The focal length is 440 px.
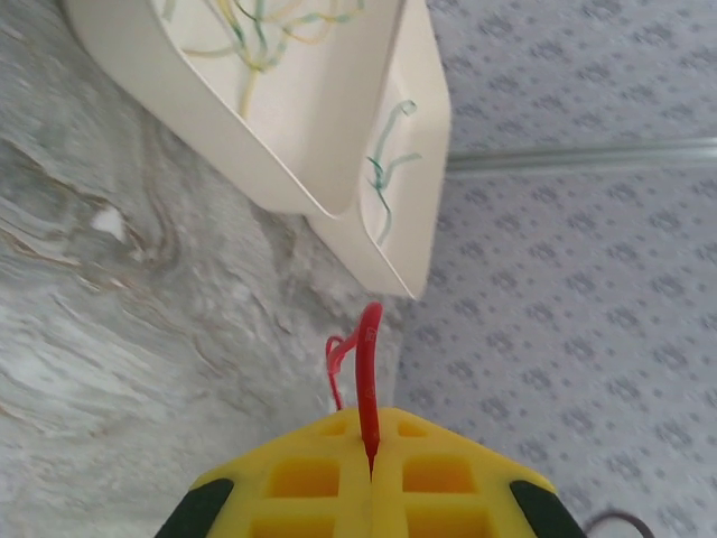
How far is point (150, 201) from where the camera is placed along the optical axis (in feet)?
0.959

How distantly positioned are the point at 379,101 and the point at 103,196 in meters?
0.278

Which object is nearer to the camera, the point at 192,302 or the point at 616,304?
the point at 192,302

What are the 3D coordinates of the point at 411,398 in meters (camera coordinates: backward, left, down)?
(-0.812, -0.088, 0.238)

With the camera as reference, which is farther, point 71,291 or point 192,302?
point 192,302

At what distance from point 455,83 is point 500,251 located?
1.040ft

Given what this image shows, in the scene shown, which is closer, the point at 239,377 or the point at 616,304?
the point at 239,377

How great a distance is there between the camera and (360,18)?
1.576 ft

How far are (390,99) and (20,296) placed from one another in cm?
57.5

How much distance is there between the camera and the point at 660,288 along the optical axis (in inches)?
28.35

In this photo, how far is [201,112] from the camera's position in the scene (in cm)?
25.9

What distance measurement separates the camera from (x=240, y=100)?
14.30 inches

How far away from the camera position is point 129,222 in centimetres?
27.9

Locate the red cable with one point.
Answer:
[366,358]

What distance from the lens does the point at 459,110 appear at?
0.782 metres

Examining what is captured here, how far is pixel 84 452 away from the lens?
0.839 ft

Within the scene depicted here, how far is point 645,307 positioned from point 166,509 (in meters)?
0.739

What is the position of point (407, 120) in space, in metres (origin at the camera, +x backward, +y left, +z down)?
(-0.736, -0.073, -0.250)
